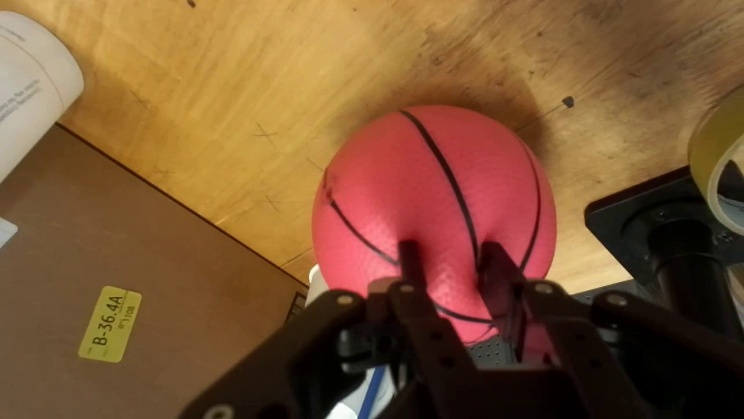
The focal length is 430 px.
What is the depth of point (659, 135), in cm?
20.8
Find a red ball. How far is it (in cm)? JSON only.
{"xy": [435, 181], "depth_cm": 16.4}
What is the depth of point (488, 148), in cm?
17.3
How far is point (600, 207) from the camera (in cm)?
24.2
